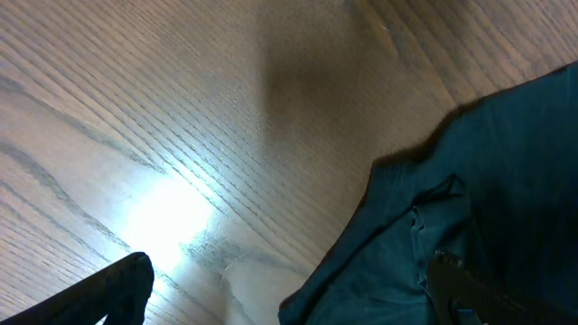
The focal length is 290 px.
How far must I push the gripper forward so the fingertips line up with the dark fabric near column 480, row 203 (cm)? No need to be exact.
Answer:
about 14 cm
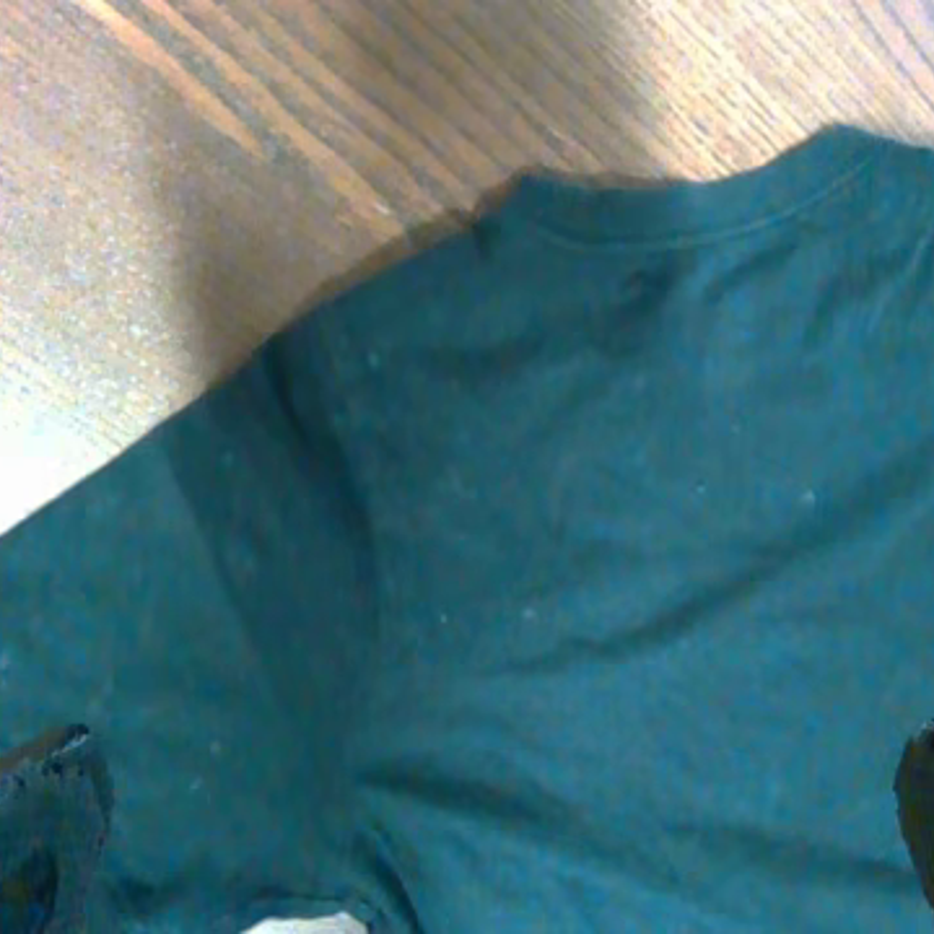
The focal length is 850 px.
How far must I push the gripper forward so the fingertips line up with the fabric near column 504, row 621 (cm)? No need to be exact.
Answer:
about 17 cm
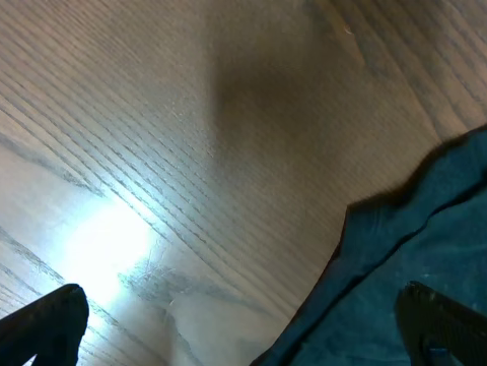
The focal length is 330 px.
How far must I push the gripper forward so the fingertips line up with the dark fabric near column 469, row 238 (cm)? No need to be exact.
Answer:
about 14 cm
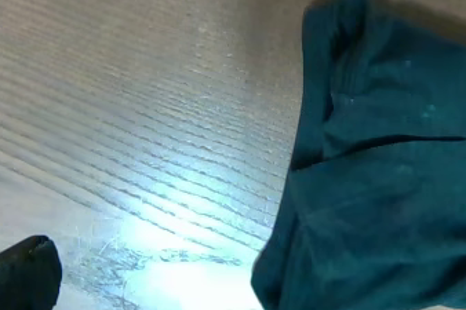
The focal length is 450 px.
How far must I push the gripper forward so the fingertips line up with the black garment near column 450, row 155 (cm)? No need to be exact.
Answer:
about 14 cm
